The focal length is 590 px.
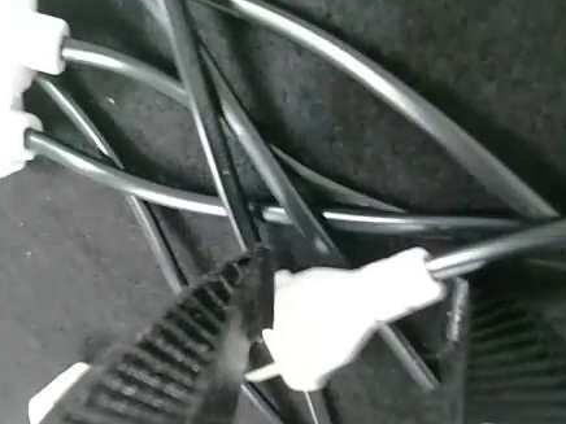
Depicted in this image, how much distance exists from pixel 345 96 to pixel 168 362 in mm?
58

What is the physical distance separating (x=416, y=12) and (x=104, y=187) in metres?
0.084

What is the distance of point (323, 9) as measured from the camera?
107mm

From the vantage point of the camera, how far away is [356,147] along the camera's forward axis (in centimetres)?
11.6

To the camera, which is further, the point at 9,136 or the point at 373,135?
the point at 9,136

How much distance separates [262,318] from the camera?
0.122 metres

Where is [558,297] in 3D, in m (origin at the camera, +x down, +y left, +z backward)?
(0.017, -0.053, -0.113)

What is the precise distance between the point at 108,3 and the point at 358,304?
8.3 centimetres

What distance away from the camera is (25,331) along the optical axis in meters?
0.181

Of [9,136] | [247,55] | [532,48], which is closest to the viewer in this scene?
[532,48]

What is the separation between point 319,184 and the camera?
0.122 m

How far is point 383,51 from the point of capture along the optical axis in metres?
0.106

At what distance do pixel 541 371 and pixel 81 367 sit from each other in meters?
0.133

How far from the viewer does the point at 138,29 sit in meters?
0.127

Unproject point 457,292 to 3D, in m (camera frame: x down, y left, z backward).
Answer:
(0.016, -0.034, -0.113)

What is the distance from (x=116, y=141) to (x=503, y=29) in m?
0.089

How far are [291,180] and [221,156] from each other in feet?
0.050

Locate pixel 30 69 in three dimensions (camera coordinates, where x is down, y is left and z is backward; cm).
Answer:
(-3.2, 5.7, -13.6)

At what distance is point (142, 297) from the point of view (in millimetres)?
155

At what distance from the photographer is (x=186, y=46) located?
11.4cm

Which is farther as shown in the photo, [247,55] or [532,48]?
[247,55]

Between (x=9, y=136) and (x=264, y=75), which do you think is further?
(x=9, y=136)

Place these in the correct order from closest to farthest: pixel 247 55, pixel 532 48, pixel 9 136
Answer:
pixel 532 48, pixel 247 55, pixel 9 136
